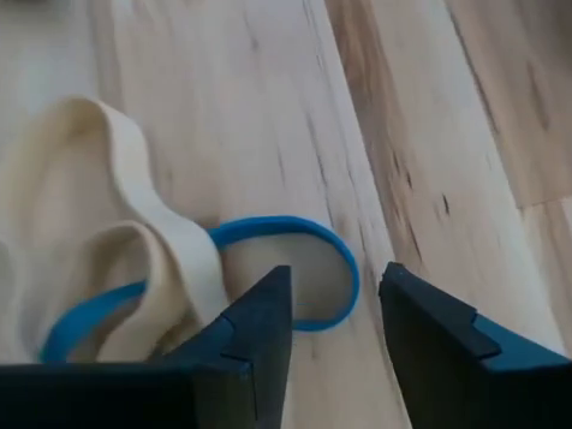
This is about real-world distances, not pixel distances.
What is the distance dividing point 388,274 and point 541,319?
63 mm

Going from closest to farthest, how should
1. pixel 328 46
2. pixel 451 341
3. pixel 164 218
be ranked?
pixel 451 341 < pixel 164 218 < pixel 328 46

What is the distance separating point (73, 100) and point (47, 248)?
59 millimetres

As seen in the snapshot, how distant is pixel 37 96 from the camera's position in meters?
0.166

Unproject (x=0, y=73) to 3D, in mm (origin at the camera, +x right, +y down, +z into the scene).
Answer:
(-122, -60, 171)

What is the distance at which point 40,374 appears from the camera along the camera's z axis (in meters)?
0.035

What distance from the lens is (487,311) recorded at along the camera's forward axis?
4.84 inches

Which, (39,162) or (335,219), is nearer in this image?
(335,219)

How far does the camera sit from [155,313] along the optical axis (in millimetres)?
121

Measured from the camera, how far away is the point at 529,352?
0.192ft

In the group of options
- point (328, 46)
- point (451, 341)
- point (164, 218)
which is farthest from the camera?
point (328, 46)

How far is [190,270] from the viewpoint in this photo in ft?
0.383

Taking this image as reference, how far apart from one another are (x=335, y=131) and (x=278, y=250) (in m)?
0.048

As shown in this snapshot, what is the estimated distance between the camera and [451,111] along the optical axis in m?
0.136

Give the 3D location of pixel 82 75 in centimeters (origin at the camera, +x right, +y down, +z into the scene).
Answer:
(-8.4, -5.8, 16.4)

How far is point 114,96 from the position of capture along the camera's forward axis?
16.0 centimetres

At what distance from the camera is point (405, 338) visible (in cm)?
8.3

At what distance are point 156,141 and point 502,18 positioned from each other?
0.138m

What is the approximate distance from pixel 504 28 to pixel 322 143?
0.079 m

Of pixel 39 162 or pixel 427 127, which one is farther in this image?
pixel 39 162

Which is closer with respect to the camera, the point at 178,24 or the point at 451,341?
the point at 451,341

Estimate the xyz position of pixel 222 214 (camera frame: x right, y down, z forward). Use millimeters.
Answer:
(-23, 0, 143)

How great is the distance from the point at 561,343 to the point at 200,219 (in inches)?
5.00
